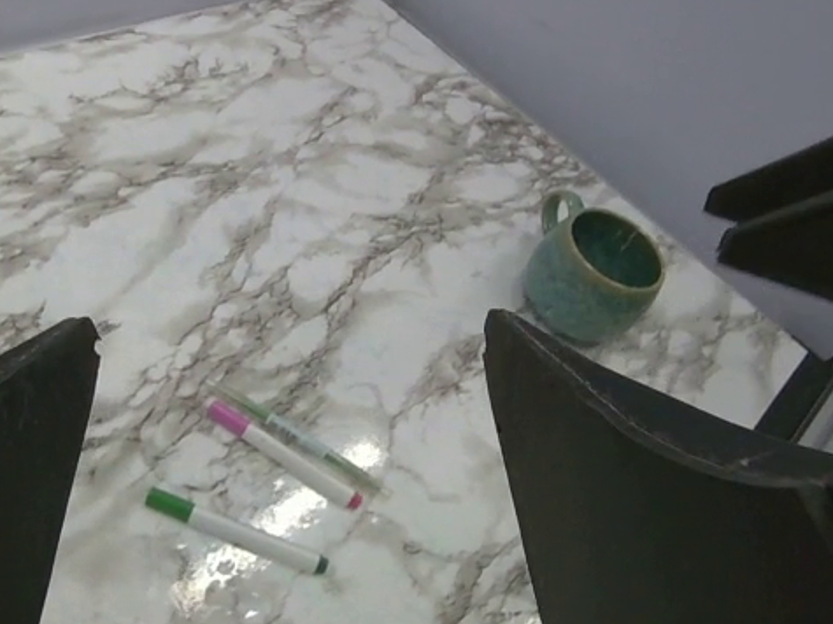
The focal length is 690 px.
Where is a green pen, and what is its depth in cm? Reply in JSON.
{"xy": [274, 423], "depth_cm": 49.0}
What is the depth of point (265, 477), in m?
0.469
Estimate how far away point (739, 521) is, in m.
0.058
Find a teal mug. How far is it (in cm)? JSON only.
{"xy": [602, 291], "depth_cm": 55.8}
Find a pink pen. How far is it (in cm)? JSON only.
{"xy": [220, 411], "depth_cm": 48.4}
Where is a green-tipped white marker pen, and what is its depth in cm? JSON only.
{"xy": [169, 505], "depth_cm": 43.7}
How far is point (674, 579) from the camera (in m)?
0.069
